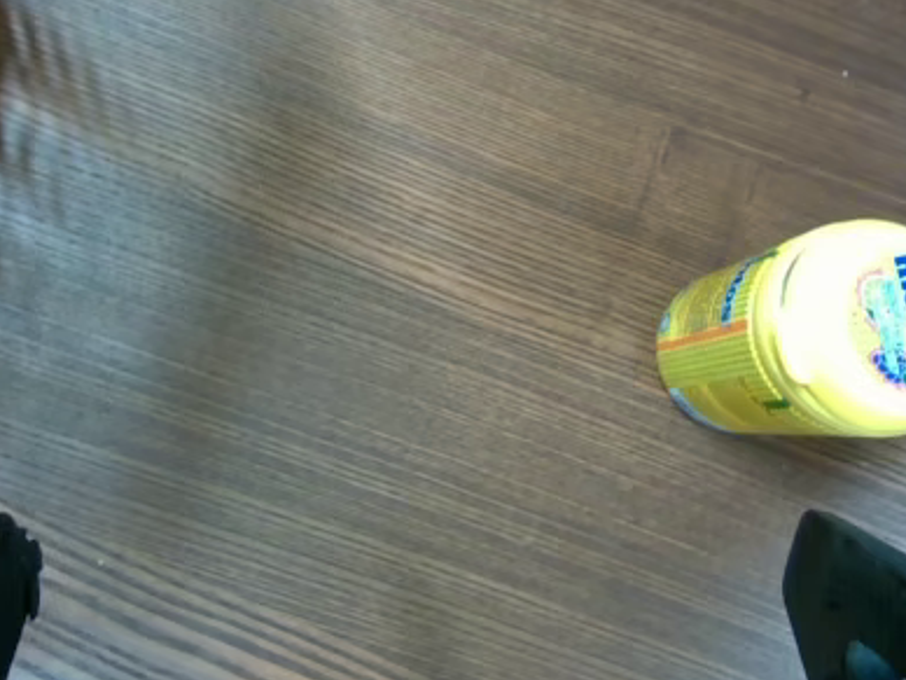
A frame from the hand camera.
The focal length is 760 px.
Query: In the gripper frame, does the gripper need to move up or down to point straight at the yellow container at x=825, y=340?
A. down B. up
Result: A
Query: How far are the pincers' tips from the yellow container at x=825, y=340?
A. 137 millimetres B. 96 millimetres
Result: A
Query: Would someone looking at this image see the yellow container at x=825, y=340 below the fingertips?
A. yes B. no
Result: B
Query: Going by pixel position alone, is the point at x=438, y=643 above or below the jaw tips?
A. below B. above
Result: A
